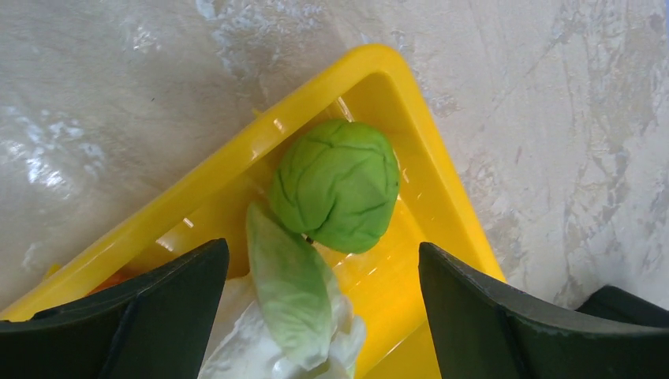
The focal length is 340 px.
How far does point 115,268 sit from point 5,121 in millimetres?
92

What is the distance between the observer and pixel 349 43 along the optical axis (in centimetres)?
20.0

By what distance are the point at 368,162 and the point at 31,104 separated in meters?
0.16

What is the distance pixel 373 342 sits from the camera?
282 mm

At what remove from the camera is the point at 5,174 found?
158mm

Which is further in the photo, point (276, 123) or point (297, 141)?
point (297, 141)

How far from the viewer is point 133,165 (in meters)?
0.18

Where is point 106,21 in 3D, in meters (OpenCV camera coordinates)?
(-0.107, -0.078, 0.155)

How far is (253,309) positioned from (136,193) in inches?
3.59

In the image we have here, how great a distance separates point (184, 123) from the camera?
0.18 metres

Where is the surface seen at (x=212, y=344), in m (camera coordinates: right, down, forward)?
(-0.056, 0.068, 0.151)

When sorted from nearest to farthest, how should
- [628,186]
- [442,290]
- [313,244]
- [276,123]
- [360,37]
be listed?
[442,290], [276,123], [360,37], [313,244], [628,186]

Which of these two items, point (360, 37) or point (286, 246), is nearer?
point (286, 246)

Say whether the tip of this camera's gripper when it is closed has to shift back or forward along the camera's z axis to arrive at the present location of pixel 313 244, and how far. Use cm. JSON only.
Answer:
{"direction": "forward", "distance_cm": 7.8}

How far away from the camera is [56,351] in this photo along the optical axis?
5.7cm

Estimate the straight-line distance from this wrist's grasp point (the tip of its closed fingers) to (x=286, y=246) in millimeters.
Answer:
31

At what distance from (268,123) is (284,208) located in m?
0.05

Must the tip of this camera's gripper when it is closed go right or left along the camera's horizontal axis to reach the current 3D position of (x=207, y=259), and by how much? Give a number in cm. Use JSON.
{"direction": "left", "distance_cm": 4.1}

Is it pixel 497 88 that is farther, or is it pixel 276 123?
pixel 497 88

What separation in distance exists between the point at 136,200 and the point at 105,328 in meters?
0.13

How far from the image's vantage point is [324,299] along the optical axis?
0.17 m

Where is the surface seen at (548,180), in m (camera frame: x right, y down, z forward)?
(0.192, -0.010, 0.310)

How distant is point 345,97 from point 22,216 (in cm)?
17.6

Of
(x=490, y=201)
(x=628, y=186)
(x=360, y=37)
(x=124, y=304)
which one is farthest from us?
(x=628, y=186)

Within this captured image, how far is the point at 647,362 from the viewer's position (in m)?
0.04

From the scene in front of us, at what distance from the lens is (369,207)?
16.0 centimetres

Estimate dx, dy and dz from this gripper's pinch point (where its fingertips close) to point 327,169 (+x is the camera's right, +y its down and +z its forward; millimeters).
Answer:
(2, -34, 9)
